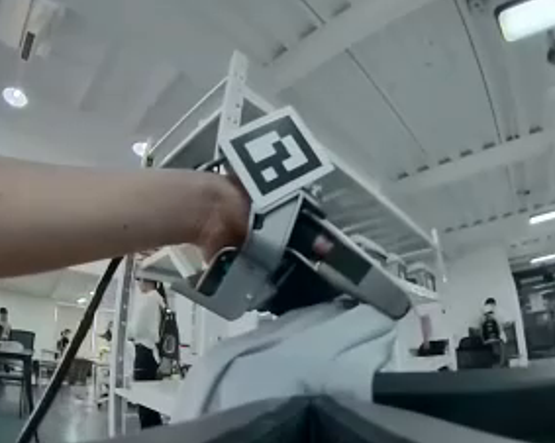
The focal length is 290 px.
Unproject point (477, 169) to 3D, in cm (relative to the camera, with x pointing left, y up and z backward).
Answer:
(-202.0, 56.1, -260.3)

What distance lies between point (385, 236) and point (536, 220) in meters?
2.791

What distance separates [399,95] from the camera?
2120 millimetres

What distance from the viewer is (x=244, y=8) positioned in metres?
1.571

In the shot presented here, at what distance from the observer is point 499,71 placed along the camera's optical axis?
5.696ft

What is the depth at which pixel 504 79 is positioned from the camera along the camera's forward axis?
178.6 cm

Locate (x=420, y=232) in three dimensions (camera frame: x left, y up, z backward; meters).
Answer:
(-0.976, -0.067, -1.876)

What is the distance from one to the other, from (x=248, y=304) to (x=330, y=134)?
97.89 inches

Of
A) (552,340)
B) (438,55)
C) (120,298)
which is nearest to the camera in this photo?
(120,298)

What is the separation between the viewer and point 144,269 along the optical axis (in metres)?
1.060

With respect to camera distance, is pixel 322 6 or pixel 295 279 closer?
pixel 295 279

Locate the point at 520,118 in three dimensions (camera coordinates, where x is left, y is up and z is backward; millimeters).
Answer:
(-2174, 985, -2110)

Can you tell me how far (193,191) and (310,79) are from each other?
83.21 inches

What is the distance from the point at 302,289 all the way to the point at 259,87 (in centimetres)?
194.3

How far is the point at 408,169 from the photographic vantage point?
3.023m

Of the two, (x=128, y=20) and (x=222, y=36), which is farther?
(x=222, y=36)

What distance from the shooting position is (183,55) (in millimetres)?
1661

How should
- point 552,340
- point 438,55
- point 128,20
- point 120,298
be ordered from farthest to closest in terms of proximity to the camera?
1. point 552,340
2. point 438,55
3. point 128,20
4. point 120,298

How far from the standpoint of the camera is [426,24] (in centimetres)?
154.6

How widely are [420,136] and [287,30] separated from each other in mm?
1571

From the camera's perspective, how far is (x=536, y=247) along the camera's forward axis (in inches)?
157.58

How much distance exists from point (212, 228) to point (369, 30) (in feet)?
5.684

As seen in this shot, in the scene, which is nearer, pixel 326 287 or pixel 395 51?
pixel 326 287
